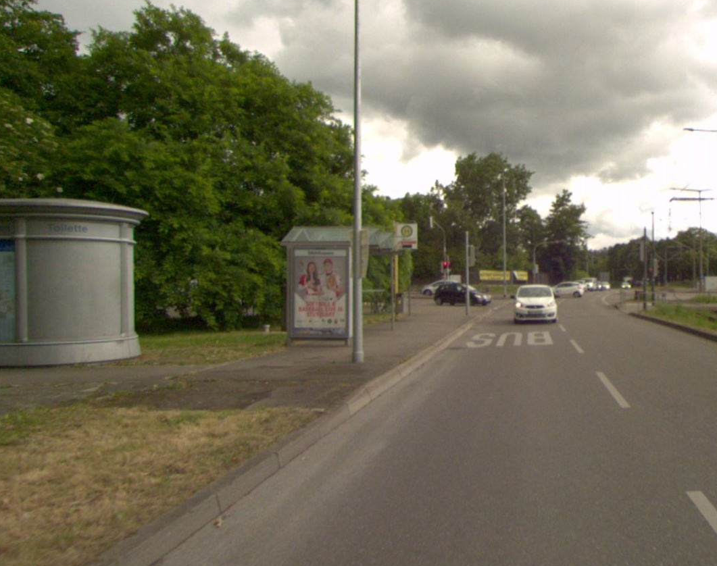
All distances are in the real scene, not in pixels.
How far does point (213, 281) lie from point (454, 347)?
283 inches

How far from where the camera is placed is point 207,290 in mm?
18976

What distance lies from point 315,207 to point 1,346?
10607 millimetres

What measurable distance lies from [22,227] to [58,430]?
19.6 ft

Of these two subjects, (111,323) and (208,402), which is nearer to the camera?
(208,402)

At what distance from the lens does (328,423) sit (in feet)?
23.8

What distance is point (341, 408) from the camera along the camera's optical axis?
797 centimetres

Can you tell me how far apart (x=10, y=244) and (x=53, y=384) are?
8.84 ft

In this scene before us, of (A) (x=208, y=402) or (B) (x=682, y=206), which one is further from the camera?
(B) (x=682, y=206)

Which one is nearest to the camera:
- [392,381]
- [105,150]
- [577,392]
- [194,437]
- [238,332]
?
[194,437]

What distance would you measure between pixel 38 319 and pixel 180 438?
6618mm

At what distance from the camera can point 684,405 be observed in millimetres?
7260

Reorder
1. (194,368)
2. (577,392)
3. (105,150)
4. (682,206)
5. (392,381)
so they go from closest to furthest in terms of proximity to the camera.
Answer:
(577,392) < (392,381) < (194,368) < (105,150) < (682,206)

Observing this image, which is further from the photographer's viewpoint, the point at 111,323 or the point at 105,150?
the point at 105,150

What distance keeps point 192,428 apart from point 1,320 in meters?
6.90

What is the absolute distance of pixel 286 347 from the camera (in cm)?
1463

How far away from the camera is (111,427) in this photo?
760 centimetres

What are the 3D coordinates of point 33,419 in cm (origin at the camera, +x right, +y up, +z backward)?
(-359, -163, -864)

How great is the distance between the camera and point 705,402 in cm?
731

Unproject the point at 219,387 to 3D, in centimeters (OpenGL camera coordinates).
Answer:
(-185, -156, -1010)

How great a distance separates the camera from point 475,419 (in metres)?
7.40

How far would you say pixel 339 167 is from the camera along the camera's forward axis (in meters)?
26.1

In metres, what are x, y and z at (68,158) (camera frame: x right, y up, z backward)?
(-7.68, 3.54, -20.57)
